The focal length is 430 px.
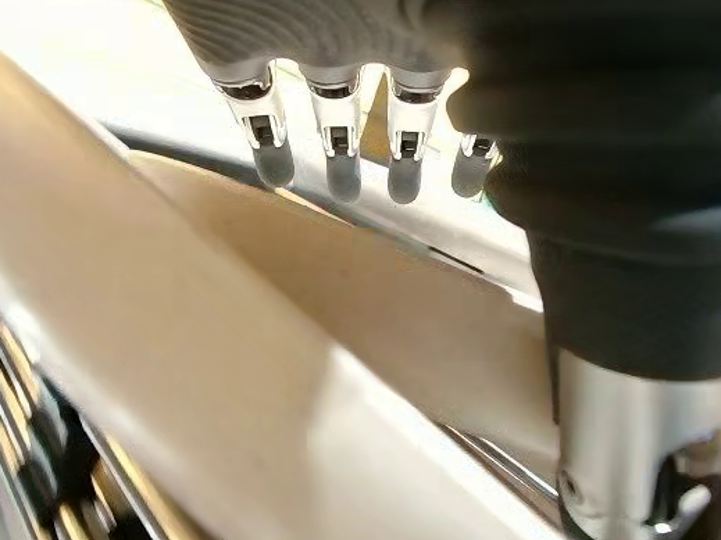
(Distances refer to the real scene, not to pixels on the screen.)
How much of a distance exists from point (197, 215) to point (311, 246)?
2.8 cm

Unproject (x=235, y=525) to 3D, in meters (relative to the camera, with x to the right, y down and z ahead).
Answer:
(-0.021, 0.043, 0.072)

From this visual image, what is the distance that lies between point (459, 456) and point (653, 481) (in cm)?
4.2

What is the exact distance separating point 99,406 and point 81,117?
5.8cm

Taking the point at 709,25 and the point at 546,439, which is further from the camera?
the point at 546,439

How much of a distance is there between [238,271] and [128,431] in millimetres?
33

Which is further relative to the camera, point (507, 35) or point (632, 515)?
point (632, 515)

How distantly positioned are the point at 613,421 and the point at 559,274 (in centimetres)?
3.2

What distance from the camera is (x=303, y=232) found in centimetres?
11.3

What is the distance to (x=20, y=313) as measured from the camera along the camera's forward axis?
0.078 metres

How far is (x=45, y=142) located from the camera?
0.086 m

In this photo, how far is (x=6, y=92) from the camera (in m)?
0.088

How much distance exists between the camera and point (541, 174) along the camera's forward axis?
66 mm

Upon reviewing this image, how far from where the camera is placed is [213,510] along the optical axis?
7.3 cm

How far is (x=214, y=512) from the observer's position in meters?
0.073

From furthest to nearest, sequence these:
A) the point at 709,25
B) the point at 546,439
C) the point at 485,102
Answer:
the point at 546,439 > the point at 485,102 > the point at 709,25

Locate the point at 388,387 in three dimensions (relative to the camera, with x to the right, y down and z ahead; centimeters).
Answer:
(0.5, 2.1, 7.9)

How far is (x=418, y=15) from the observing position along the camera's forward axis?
67 mm

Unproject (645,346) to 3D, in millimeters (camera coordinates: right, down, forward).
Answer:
(47, 13, 71)

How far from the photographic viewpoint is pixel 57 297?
79 mm

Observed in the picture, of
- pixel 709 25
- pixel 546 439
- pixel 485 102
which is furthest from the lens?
pixel 546 439
